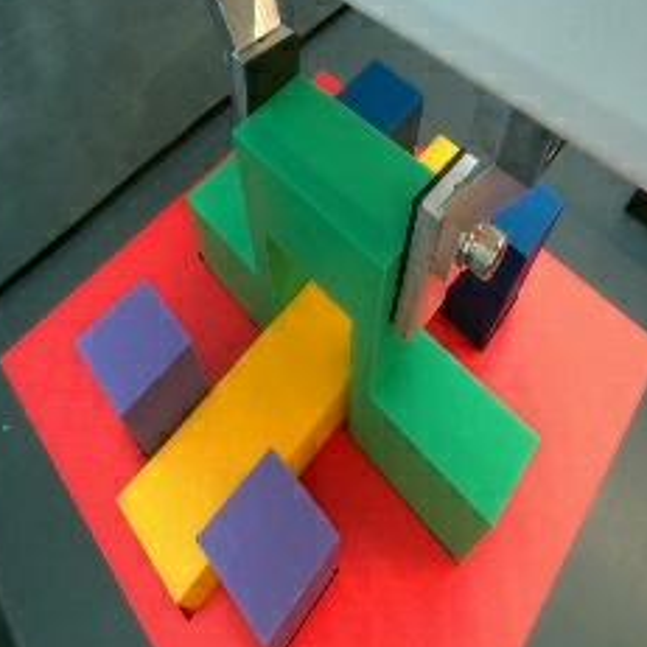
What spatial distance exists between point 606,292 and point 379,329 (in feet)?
0.77

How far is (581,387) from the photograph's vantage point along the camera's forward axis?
8.11 inches

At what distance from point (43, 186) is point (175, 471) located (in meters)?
0.22

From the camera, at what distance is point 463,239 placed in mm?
110

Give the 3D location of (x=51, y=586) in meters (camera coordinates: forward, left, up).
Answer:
(0.216, 0.138, -0.100)

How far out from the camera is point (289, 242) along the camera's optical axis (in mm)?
146

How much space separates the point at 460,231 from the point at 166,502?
4.69 inches

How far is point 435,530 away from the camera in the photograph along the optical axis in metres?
0.17

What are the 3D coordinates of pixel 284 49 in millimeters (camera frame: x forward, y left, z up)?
(140, 13, 66)

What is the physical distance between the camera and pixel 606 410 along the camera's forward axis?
0.20m

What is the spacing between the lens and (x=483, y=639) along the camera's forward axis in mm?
164

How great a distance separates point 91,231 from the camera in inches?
12.13

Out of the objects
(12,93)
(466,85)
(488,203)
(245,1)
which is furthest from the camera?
(466,85)

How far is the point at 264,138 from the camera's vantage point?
0.446 ft

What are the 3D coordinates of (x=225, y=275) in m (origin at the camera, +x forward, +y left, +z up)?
(0.214, 0.048, 0.018)

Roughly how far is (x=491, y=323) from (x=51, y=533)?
23.6 cm

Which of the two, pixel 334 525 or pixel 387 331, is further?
pixel 334 525

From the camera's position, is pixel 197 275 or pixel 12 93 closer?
pixel 197 275

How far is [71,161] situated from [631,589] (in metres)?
0.39

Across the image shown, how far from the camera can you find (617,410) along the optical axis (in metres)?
0.20

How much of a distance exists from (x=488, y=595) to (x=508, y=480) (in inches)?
1.83

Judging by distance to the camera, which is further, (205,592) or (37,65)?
(37,65)

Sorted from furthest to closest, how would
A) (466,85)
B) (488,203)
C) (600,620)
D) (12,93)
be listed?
(466,85)
(12,93)
(600,620)
(488,203)
